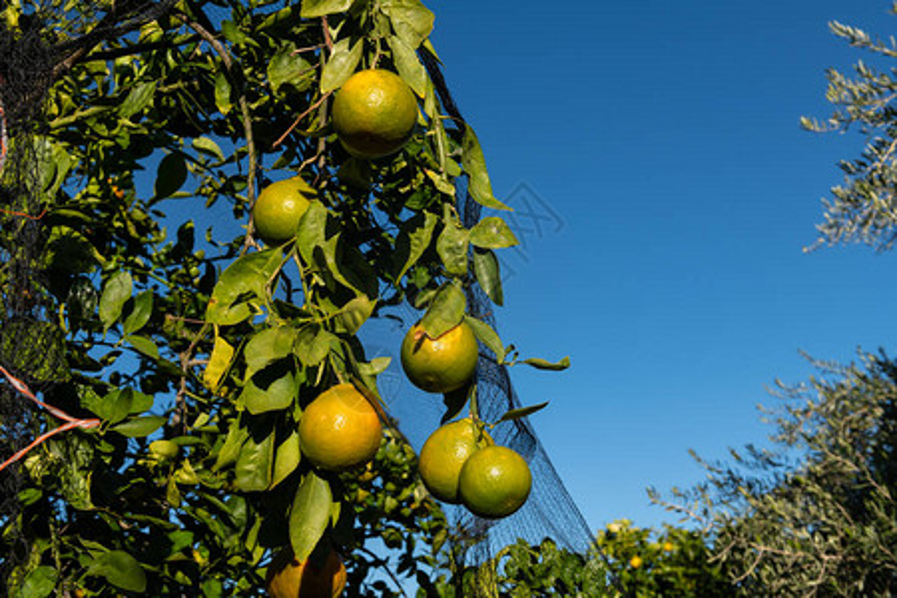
The twig at (242, 114) is at a depth of 1340 mm.
Between the green leaf at (309, 515) and the twig at (242, 114), the distance is 542 mm.
Measured point to point, pixel (260, 286) and the orange at (373, 114) are 180 mm apart.
The orange at (373, 114) has a depth from the camera of 973 mm.
In camera coordinates, the green leaf at (309, 515) has a depth of 972 mm.
From the lens, pixel (369, 10) is about 1037 mm away.
From where the picture was taken, pixel (252, 429) is about 1008 mm away.
